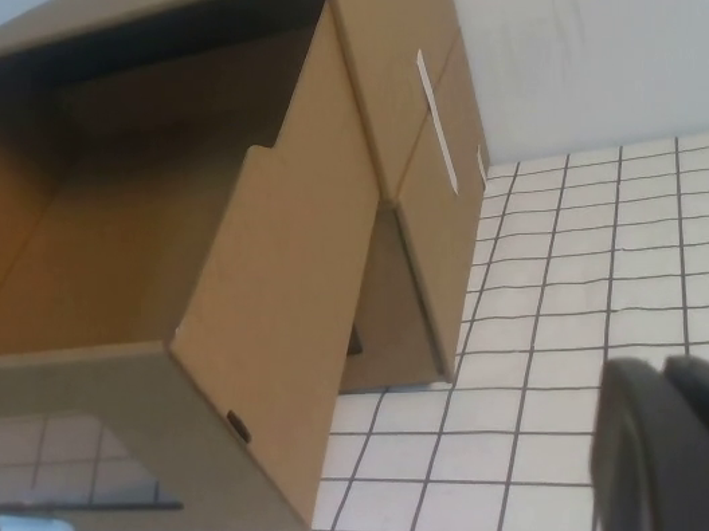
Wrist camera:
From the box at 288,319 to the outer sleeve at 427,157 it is 249 mm.
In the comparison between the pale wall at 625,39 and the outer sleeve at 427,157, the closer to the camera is the outer sleeve.
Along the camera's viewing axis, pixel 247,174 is 303 mm out.
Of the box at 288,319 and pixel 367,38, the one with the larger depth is pixel 367,38.
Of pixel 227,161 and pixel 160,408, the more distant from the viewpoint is pixel 227,161.
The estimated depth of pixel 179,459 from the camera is 301 mm.
